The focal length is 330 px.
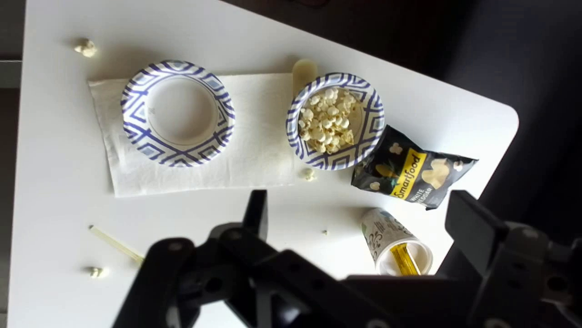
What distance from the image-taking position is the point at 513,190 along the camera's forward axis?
1.028 meters

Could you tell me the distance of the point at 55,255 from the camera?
0.545 m

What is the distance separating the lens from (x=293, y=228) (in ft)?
1.953

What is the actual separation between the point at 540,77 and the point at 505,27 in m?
0.183

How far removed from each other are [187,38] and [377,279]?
444 millimetres

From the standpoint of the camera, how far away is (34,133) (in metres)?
0.470

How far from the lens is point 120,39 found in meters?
0.441

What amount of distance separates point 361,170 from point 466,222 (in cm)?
40.8

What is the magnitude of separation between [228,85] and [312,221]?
0.900ft

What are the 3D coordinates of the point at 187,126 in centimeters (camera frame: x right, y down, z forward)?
(-15.7, -5.8, 49.5)

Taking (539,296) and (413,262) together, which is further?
(413,262)

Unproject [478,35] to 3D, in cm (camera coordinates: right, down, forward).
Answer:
(45.9, -32.1, 82.7)

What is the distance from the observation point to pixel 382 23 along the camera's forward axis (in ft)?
4.070

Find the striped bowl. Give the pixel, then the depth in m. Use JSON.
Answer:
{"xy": [181, 109], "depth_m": 0.485}

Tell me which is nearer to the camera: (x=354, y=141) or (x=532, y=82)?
(x=354, y=141)

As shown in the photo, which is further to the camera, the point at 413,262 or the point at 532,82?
the point at 532,82

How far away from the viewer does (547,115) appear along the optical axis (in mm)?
939

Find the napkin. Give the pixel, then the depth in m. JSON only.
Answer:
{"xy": [259, 136], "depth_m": 0.516}

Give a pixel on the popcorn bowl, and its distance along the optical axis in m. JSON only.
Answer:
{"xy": [373, 116], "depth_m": 0.509}

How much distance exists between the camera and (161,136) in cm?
49.2
